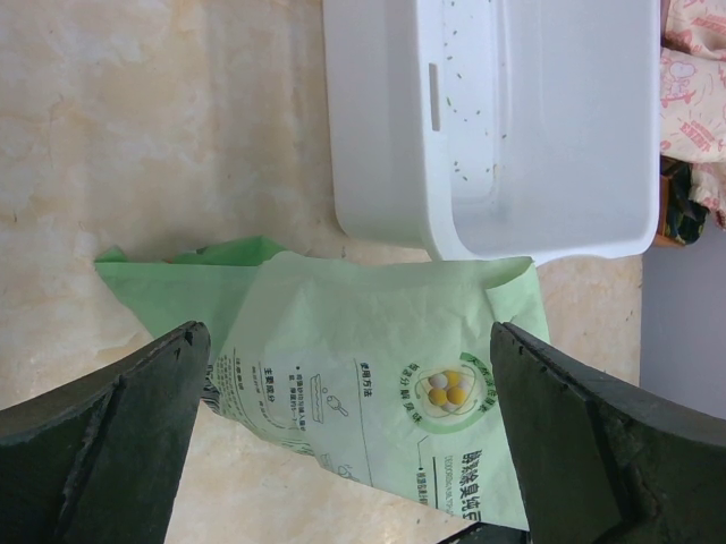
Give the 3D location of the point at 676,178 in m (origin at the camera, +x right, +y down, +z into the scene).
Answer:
(0.457, -0.137, 0.722)

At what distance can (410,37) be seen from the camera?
0.910ft

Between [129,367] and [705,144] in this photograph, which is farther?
[705,144]

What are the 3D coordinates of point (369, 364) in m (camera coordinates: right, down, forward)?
(0.003, 0.044, 0.235)

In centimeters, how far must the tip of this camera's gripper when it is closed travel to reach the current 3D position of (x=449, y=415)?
11.5

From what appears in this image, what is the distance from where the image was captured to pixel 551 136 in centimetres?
53.2

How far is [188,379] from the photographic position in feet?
0.427

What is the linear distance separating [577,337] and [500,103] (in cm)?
34.0

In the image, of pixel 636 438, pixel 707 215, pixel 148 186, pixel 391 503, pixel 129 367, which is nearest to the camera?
pixel 636 438

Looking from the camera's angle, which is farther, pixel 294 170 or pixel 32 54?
pixel 294 170

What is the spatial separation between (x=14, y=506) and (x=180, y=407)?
0.061 metres

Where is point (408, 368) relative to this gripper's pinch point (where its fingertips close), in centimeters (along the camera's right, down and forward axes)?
(2.6, 2.6, 8.3)

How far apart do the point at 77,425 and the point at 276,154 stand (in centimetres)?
32.8

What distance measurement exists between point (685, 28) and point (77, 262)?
660mm

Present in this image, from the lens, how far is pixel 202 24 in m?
0.342

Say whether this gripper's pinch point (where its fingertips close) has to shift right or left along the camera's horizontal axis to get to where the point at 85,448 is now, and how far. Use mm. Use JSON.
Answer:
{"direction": "left", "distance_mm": 41}

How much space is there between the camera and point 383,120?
330 millimetres

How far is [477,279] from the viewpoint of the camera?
0.196 metres

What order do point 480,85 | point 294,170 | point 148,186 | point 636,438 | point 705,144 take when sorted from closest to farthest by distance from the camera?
point 636,438
point 148,186
point 294,170
point 480,85
point 705,144

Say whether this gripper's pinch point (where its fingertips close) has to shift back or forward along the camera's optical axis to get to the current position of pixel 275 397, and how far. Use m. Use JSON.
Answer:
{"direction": "forward", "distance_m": 0.099}

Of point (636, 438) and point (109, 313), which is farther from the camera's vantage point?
point (109, 313)

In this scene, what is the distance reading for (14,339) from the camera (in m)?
0.280

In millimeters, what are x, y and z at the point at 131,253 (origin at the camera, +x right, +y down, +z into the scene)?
(-154, -12, 319)

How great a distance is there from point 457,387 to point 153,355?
15.9cm

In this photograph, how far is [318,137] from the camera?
16.00 inches

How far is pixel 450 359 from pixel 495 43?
1.446 feet

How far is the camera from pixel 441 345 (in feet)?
0.729
